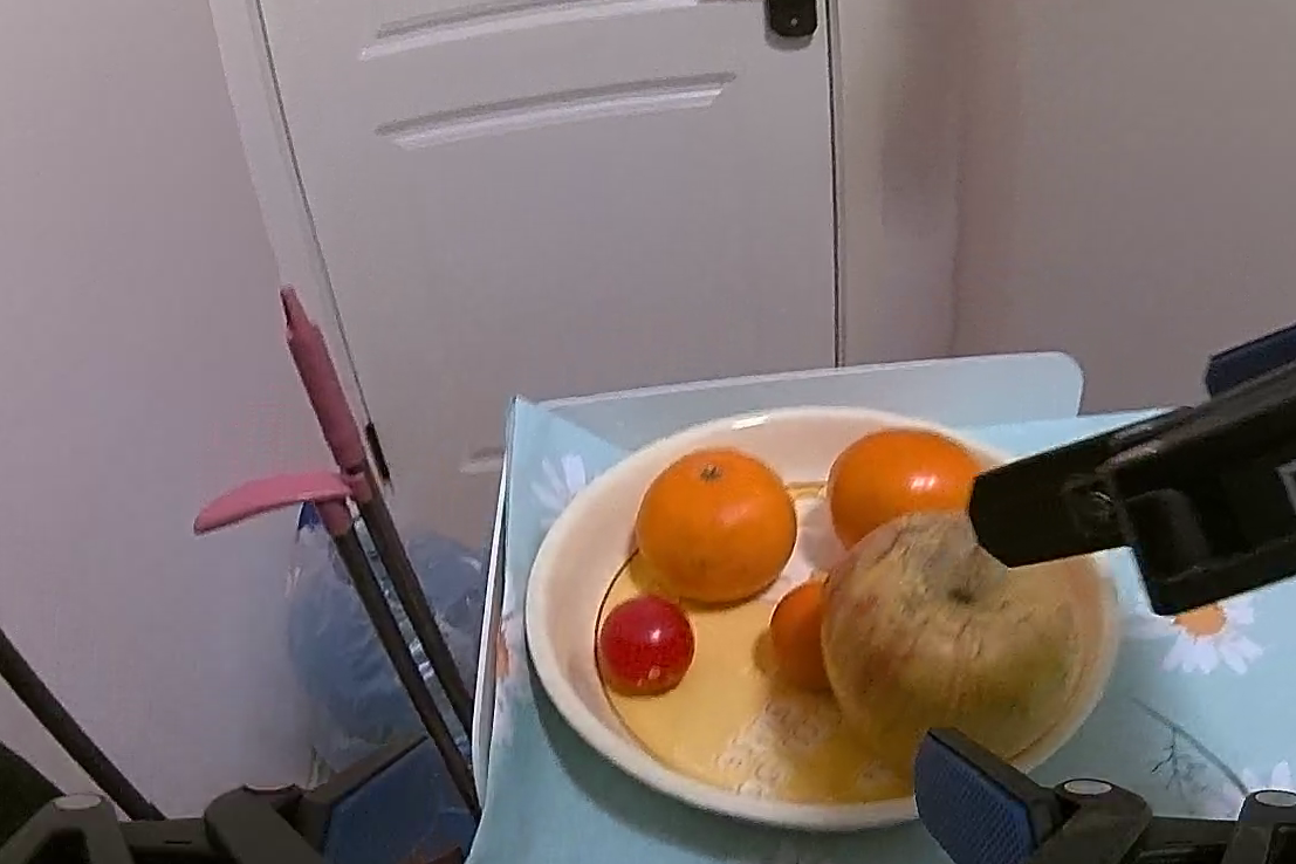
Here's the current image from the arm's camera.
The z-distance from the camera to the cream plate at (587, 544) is 324 millimetres.
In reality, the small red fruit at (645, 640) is 31 millimetres wide.
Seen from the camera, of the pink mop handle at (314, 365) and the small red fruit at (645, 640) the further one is the pink mop handle.
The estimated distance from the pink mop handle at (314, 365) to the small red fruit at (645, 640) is 286 millimetres.
